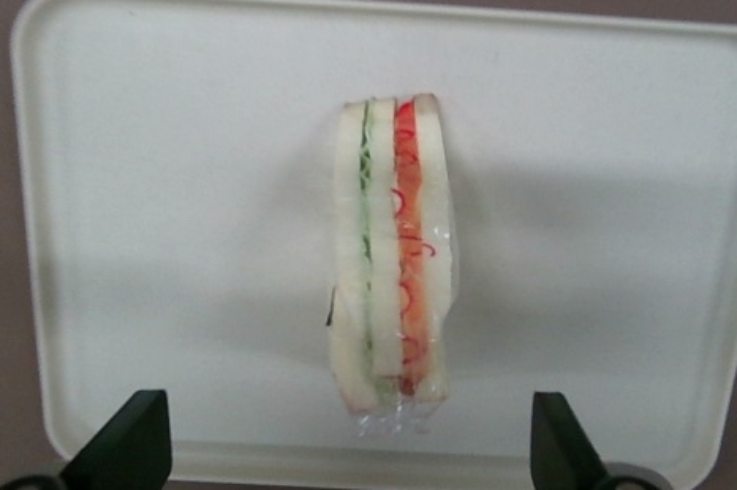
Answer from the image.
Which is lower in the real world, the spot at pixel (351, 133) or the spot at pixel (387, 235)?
the spot at pixel (351, 133)
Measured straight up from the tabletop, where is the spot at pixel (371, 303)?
8.0 centimeters
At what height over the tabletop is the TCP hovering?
16.2 centimeters
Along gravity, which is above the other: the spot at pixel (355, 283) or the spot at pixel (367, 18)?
the spot at pixel (355, 283)
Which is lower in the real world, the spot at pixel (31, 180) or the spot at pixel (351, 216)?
the spot at pixel (31, 180)
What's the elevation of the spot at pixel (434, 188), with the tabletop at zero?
4.7 centimeters
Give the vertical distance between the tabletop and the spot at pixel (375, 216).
5.9 centimeters
